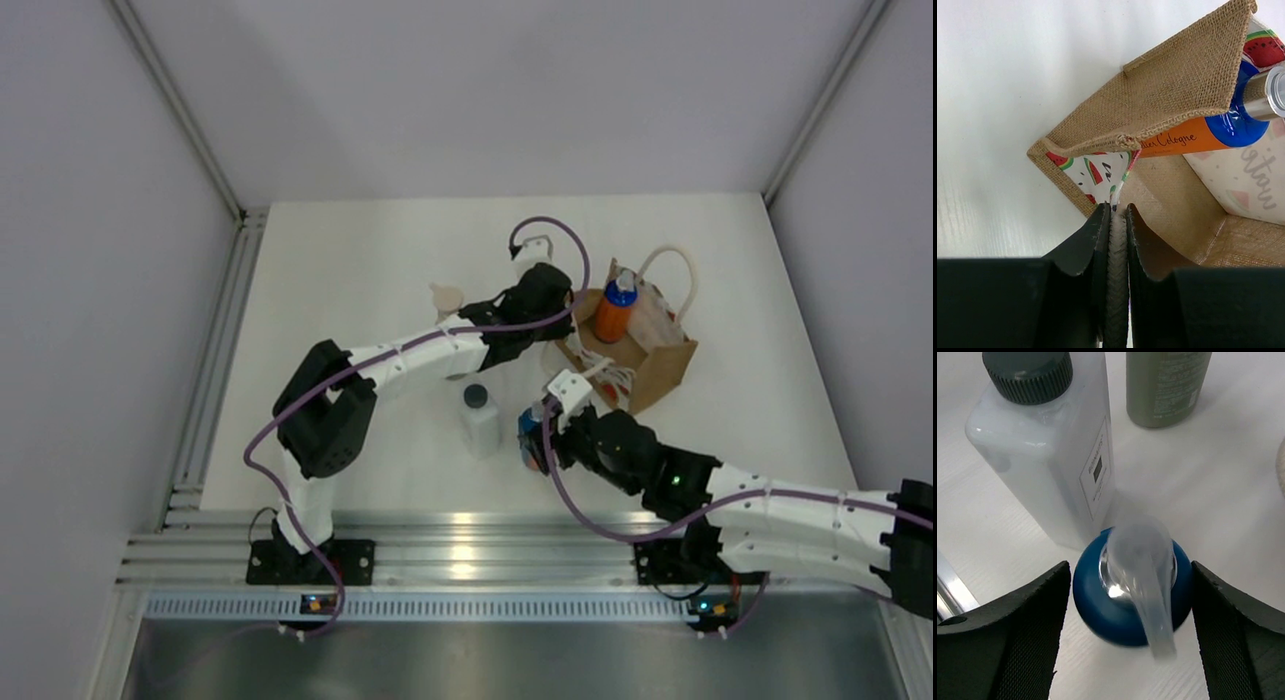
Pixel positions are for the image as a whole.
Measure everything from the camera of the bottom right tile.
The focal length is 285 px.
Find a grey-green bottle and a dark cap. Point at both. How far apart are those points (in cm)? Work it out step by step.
Grey-green bottle: at (1164, 384), depth ≈ 25.9 cm
Dark cap: at (1033, 379), depth ≈ 11.5 cm
Difference in the image plane ≈ 9.9 cm
Depth difference = 25.9 - 11.5 = 14.4 cm
Straight-line distance = √(difference in the image plane² + depth difference²) = √(9.9² + 14.4²) = 17.5 cm
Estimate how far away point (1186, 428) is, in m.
0.323
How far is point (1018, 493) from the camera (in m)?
0.170
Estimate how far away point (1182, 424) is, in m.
0.325
